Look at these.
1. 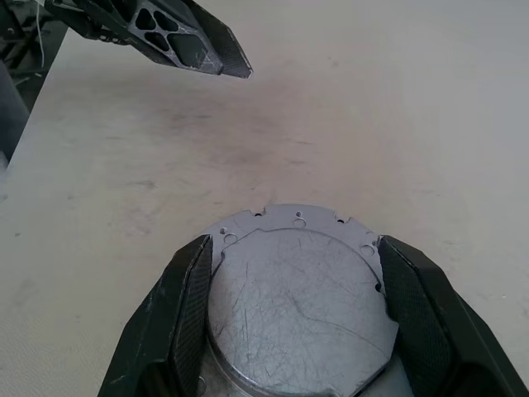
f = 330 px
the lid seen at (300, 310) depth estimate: 9.0 cm.
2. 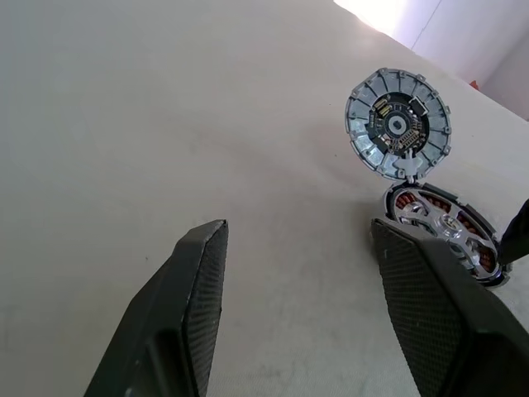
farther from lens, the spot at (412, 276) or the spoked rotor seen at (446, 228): The spoked rotor seen at (446, 228).
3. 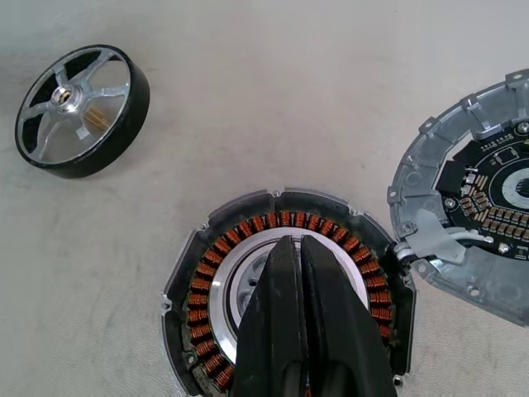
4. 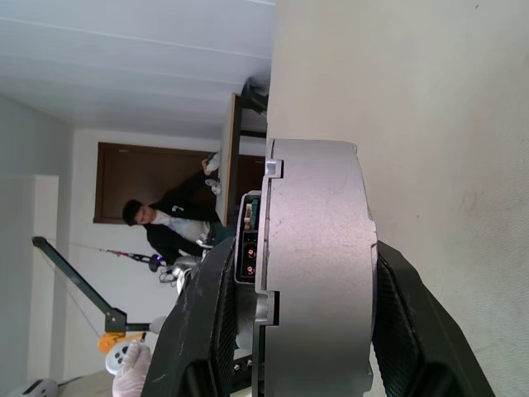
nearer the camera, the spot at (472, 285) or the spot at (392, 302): The spot at (392, 302).
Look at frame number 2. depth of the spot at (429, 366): 7.0 cm.
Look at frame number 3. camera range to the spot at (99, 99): 18.6 cm.
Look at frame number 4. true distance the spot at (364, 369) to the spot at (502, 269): 11.2 cm.
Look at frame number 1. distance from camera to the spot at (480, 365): 6.0 cm.
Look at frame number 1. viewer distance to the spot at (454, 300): 7.1 cm.
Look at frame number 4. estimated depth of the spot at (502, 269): 14.5 cm.
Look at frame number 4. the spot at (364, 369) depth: 7.3 cm.
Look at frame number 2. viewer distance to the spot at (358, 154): 22.4 cm.
